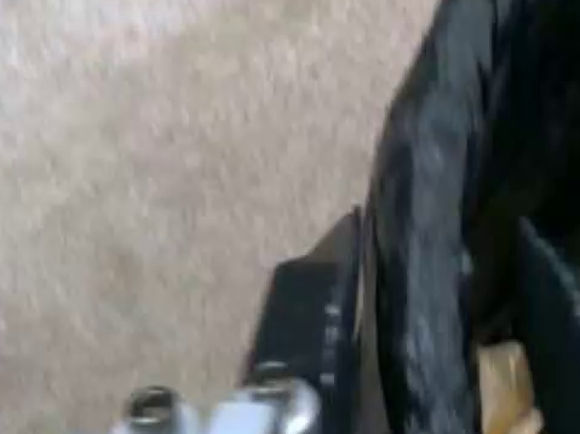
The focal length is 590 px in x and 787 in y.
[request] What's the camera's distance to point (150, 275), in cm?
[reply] 39.3 centimetres
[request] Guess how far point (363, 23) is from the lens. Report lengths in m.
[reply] 0.508 metres
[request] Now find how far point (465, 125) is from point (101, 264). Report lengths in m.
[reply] 0.319 metres
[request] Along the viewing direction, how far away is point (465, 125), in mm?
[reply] 112 millimetres
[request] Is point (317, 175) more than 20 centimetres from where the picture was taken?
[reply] yes
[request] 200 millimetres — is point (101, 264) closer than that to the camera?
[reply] no
